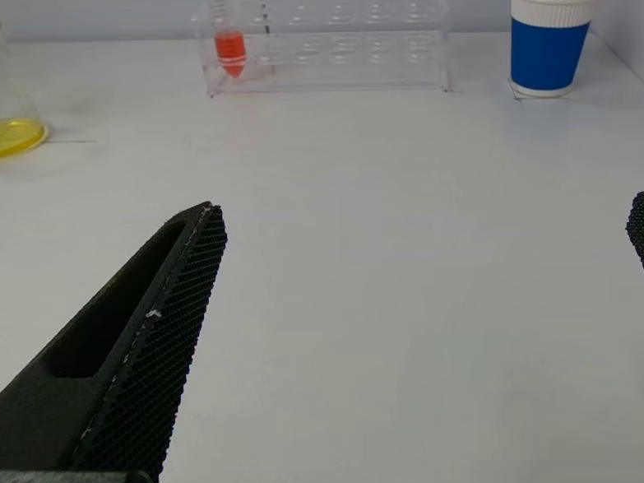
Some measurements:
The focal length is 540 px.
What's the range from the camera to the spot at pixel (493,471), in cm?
21.5
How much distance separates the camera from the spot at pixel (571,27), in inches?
17.0
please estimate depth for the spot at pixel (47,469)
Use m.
0.068
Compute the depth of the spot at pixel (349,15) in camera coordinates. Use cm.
66.0
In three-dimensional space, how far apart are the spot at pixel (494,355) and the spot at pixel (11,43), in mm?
733
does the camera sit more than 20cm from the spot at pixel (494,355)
yes
